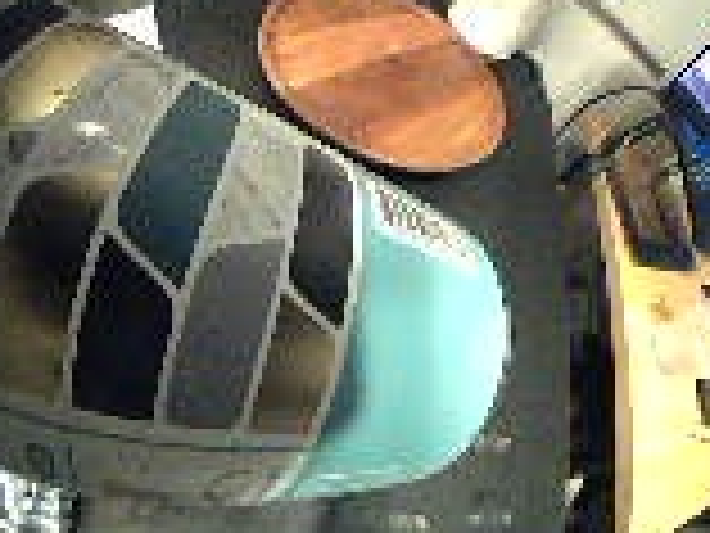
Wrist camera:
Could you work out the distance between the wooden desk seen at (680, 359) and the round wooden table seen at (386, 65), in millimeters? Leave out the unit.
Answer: 552
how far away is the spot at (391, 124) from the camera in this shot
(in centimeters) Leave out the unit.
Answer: 27.6
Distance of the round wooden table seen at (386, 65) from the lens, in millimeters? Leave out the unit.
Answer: 299
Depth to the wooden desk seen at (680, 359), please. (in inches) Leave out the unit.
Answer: 13.2
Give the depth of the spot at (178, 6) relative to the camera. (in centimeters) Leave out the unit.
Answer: 29.2
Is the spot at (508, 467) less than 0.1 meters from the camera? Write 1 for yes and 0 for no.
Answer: 0
